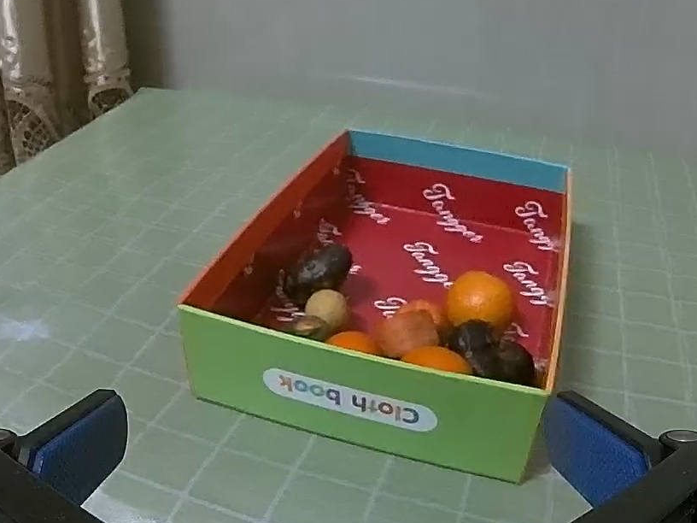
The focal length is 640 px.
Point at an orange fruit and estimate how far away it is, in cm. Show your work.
Position in the image: (477, 294)
Opposite edges: (447, 294), (515, 307)
Apparent size = sqrt((515 - 447)^2 + (307 - 294)^2) = 69 px
True size: about 3.8 cm
Depth = focal length * true size / apparent size = 640 * 3.8 / 69 = 35.2 cm
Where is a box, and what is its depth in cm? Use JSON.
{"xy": [421, 213], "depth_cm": 47.9}
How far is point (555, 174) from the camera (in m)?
0.430
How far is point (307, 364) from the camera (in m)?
0.266
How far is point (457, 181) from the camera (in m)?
0.460
